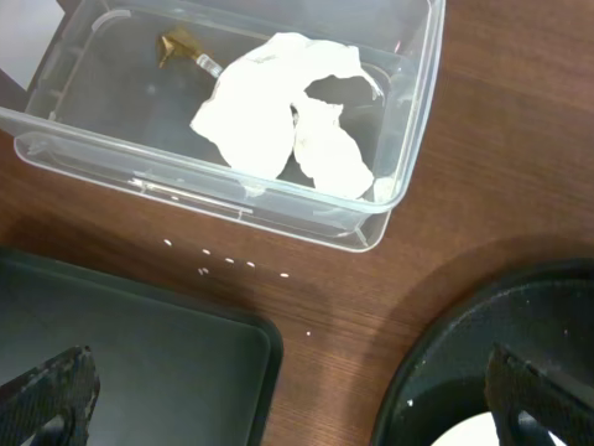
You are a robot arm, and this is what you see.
### How far must the fingertips go to be at the shallow black tray at (x=0, y=305)?
[1] 691 mm [2] 323 mm [3] 1478 mm [4] 151 mm
2

